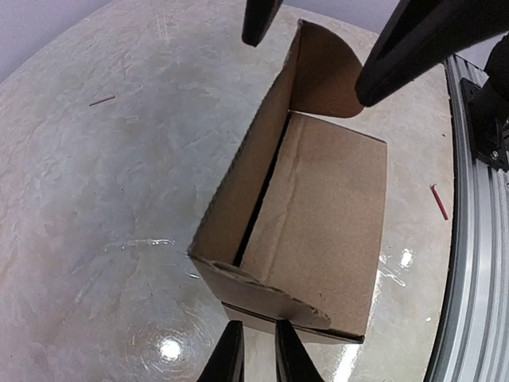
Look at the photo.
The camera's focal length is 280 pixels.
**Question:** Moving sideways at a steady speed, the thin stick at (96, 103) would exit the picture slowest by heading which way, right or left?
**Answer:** right

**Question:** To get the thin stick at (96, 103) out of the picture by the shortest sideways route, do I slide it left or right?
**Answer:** left

